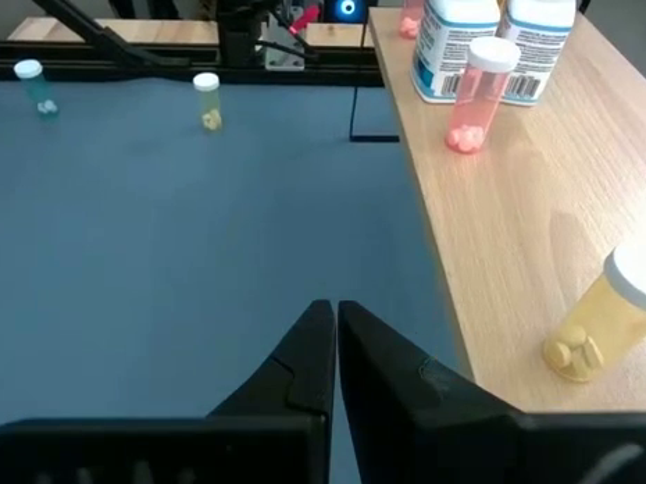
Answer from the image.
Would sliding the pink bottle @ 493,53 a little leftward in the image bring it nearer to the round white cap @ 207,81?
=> Yes.
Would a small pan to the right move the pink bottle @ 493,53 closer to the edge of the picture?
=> No.
